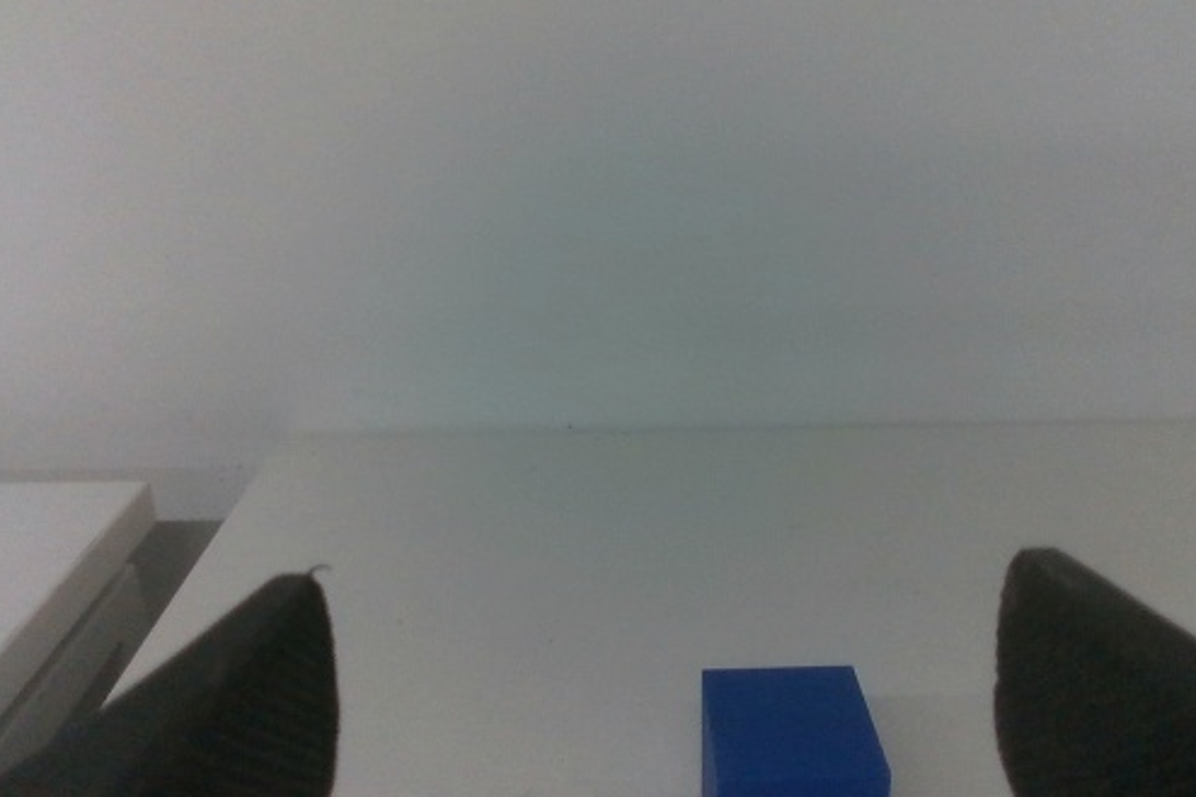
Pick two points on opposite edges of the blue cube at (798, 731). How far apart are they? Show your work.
Actual span: about 5.2 cm
Edge pixels: (703, 731), (875, 731)
Span in the image = 875 - 703 = 172 px
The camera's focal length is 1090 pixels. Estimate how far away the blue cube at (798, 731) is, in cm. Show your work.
Distance from the camera = focal length * actual span / span in the image = 1090 * 5.2 / 172 = 33.0 cm
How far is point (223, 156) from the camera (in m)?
0.60
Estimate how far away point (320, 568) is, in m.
0.52
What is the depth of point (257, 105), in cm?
58.6
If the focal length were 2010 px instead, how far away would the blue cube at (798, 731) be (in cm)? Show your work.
Distance from the camera = focal length * actual span / span in the image = 2010 * 5.2 / 172 = 60.8 cm
